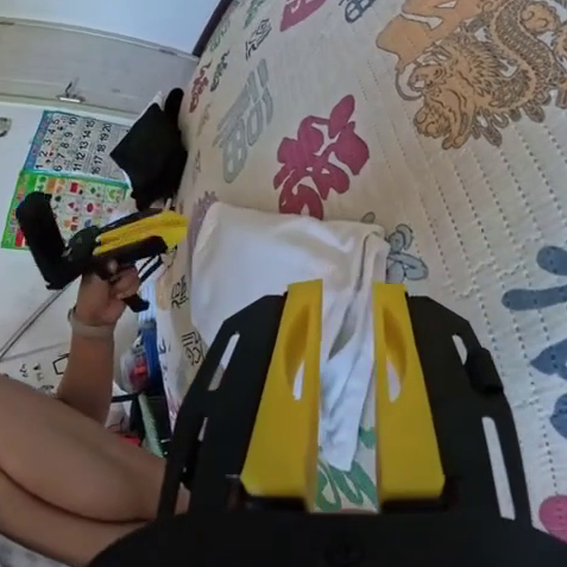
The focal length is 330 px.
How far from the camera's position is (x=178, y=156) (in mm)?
726

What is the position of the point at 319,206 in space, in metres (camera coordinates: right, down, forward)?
(0.031, -0.071, 0.300)

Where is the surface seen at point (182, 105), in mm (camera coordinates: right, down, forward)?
(-304, -500, 867)

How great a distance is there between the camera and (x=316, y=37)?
13.00 inches

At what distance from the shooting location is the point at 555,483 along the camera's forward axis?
0.376ft

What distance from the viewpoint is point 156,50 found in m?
2.700

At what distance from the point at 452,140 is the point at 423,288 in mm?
98

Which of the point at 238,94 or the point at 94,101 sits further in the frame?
the point at 94,101

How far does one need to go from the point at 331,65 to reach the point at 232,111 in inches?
10.29

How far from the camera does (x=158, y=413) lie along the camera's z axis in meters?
1.261

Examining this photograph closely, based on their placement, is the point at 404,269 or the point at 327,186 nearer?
the point at 404,269

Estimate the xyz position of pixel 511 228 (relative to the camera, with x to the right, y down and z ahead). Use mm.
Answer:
(122, -31, 150)

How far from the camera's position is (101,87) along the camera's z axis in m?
2.293

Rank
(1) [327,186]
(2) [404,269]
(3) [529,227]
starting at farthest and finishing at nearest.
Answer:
(1) [327,186] > (2) [404,269] > (3) [529,227]

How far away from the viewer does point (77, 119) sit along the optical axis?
6.921ft

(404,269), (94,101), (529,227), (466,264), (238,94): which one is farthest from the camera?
(94,101)

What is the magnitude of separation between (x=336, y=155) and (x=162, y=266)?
2.218 ft

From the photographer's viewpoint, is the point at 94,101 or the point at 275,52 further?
the point at 94,101

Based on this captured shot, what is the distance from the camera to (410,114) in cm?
21.3

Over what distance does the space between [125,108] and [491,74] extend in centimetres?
293.0

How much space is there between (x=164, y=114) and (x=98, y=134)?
6.094 ft

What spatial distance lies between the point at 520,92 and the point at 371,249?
0.141 metres

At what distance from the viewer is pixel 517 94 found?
0.145m
